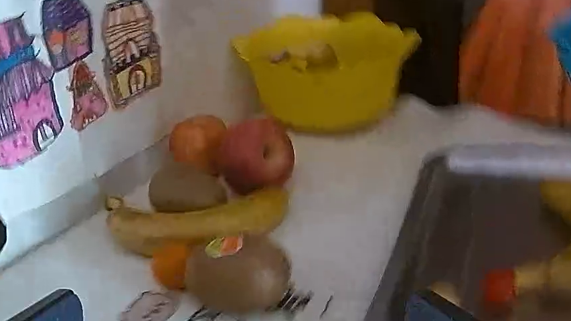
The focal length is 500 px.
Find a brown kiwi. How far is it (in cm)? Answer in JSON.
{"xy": [236, 275], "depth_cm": 29.2}
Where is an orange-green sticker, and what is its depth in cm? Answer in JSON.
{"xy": [217, 248], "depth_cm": 30.1}
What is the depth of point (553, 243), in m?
0.337
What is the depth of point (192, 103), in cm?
57.0
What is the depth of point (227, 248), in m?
0.299
